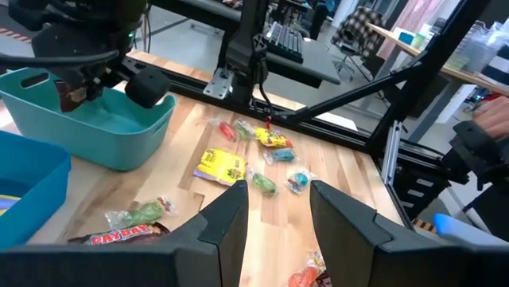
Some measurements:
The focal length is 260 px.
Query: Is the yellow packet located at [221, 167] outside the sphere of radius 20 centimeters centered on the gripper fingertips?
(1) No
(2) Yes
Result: 2
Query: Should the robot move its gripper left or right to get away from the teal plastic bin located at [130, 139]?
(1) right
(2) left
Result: 1
